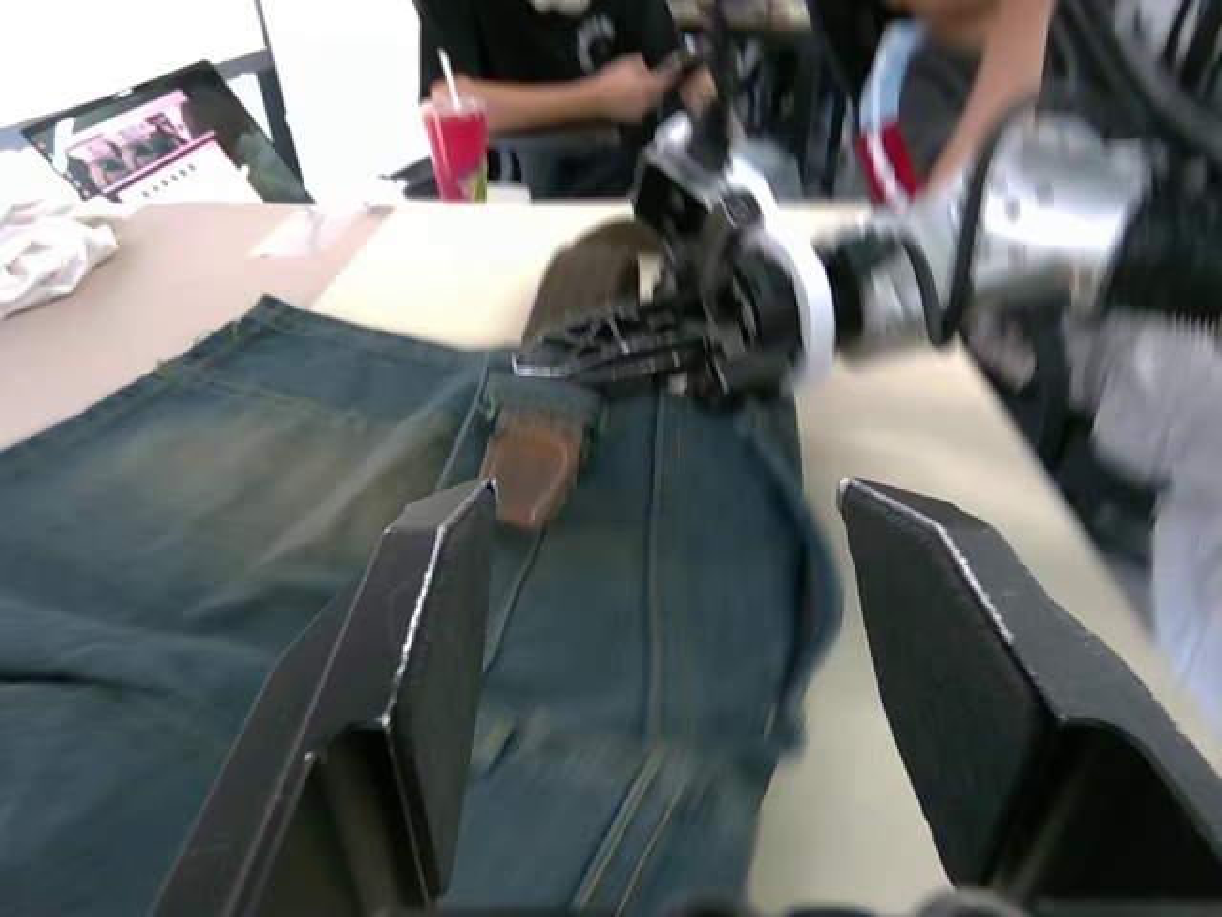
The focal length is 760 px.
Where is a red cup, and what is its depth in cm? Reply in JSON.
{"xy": [461, 182], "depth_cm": 102.6}
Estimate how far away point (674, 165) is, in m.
0.32
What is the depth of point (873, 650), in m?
0.09
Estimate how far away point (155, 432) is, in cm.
37.0
